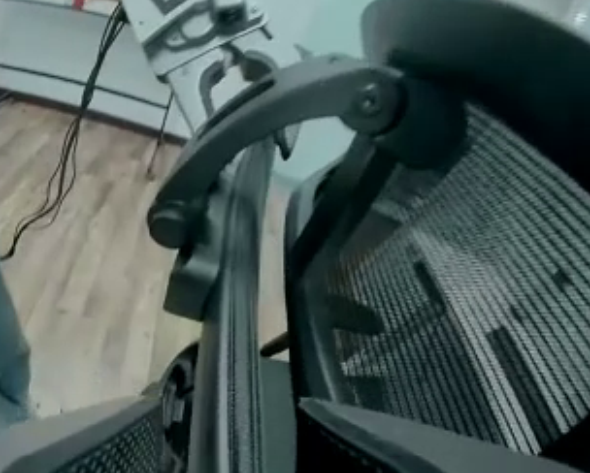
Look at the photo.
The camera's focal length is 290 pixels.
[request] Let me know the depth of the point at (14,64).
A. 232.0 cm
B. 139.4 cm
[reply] B.
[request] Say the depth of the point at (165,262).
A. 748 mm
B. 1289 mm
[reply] B.
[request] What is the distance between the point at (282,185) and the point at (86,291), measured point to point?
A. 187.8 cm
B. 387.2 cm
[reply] A.
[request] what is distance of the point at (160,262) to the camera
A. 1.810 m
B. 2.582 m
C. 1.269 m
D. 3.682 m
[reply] C.
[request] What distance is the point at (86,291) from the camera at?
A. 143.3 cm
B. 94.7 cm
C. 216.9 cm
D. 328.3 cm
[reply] B.
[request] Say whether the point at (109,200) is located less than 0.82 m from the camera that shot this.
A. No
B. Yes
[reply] A.
